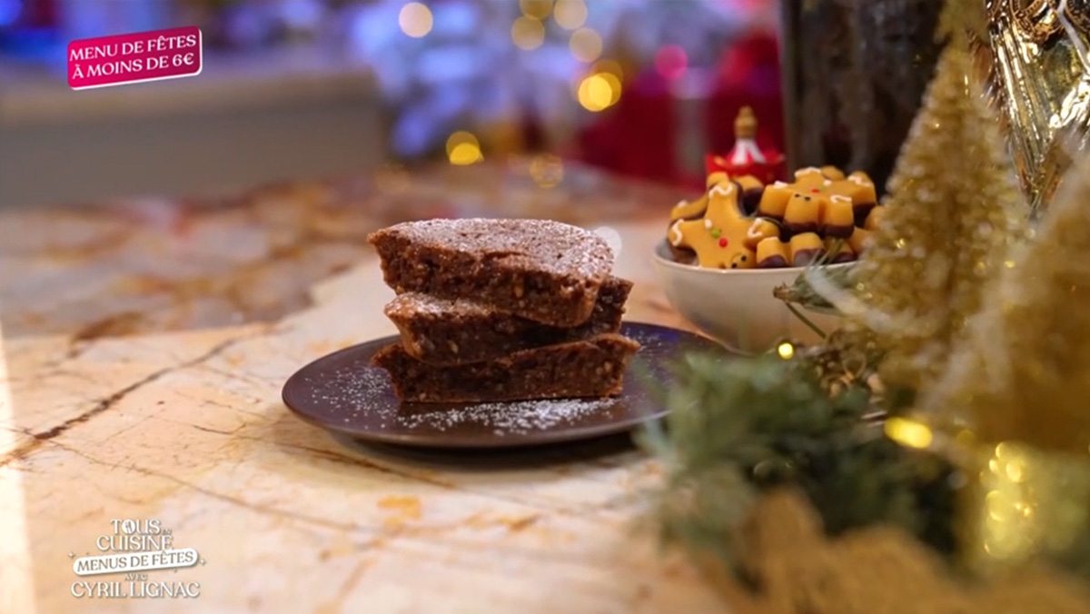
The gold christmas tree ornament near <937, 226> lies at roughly 0.806 m from the camera.
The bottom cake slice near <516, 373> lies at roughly 0.894 m from the camera.
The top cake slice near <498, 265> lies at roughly 0.891 m from the camera.
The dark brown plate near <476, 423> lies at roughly 0.857 m from the camera.
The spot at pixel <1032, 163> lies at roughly 0.959 m from the camera.
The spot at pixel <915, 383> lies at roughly 0.773 m from the camera.
